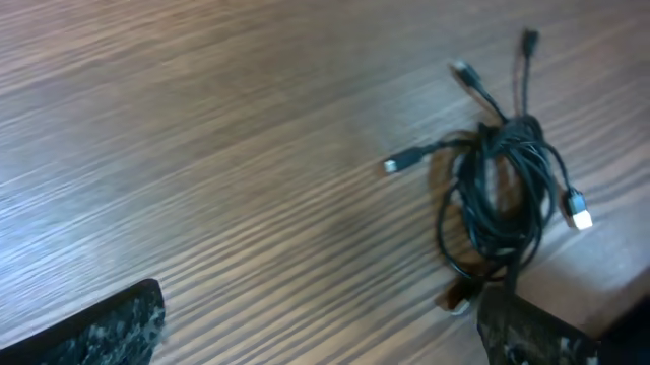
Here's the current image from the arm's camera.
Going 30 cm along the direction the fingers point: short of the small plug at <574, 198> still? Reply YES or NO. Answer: NO
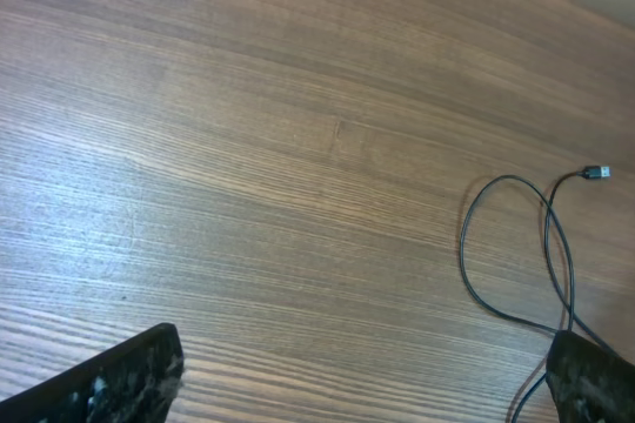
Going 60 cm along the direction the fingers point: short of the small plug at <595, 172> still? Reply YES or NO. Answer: NO
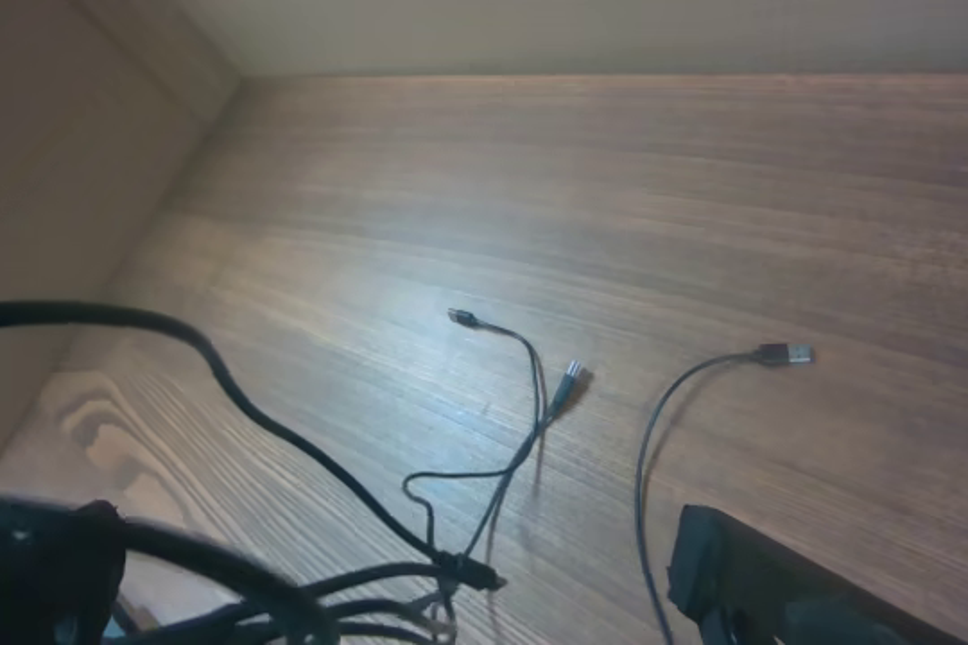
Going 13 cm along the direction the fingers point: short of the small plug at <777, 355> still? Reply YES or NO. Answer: YES
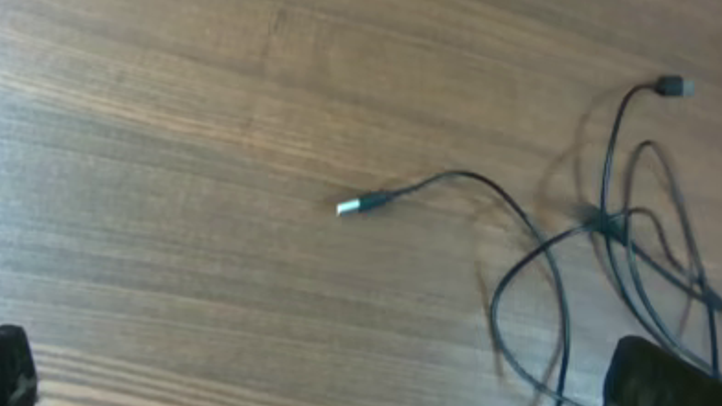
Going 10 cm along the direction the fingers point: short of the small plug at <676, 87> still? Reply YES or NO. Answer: YES
